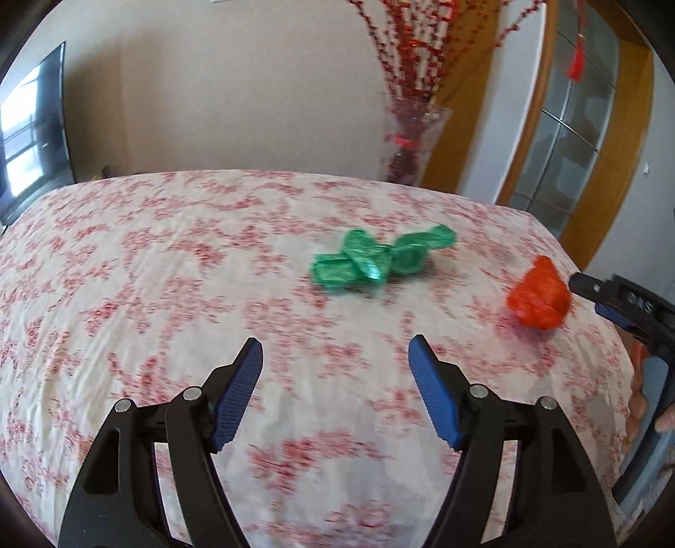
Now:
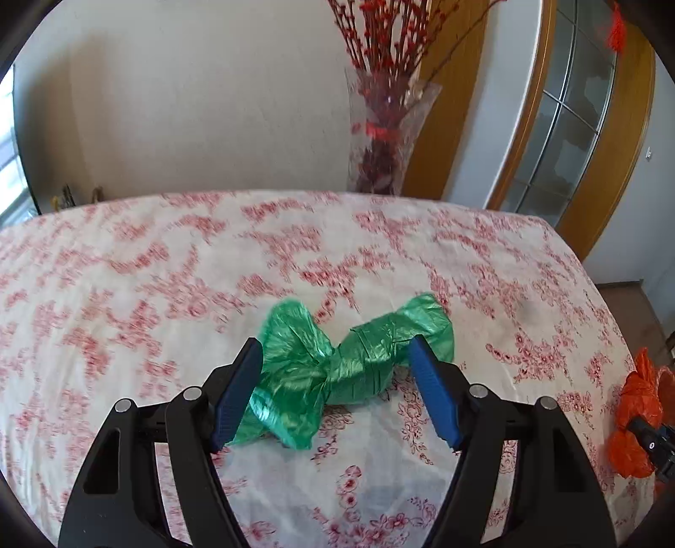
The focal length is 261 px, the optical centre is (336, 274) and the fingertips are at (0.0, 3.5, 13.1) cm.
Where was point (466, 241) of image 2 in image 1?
[466, 216]
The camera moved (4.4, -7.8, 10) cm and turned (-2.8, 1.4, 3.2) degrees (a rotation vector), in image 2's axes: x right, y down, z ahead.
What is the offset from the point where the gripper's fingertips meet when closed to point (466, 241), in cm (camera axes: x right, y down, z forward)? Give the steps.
Same point in image 1: (466, 216)
Lens distortion: too large to triangulate
Depth ≈ 24.6 cm
Right of the camera ≈ 13.5 cm
Down from the camera ≈ -3.4 cm
Offset = (right, down, depth) − fingertips = (13.5, -3.4, 24.6) − (0.0, 3.5, 13.1) = (13.5, -6.9, 11.5) cm
Between the fingers? no
